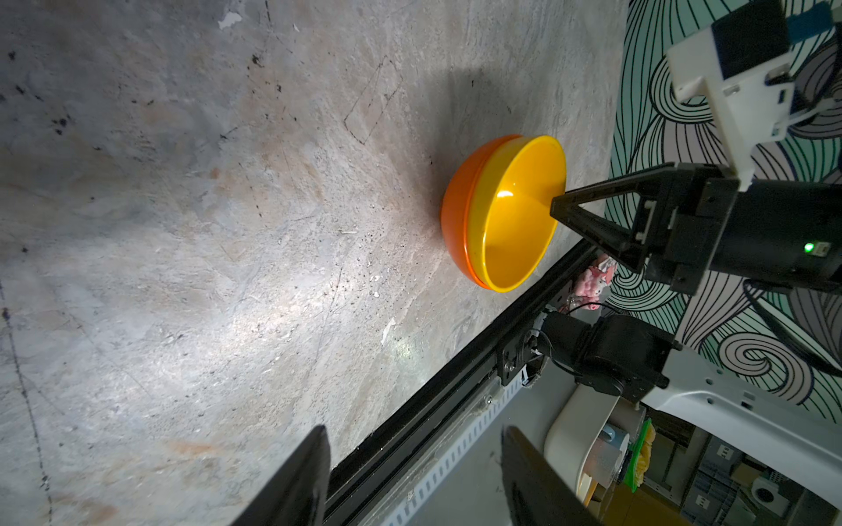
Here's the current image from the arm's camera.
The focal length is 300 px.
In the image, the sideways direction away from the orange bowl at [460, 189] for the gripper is left.
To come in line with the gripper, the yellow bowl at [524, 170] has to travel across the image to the left.
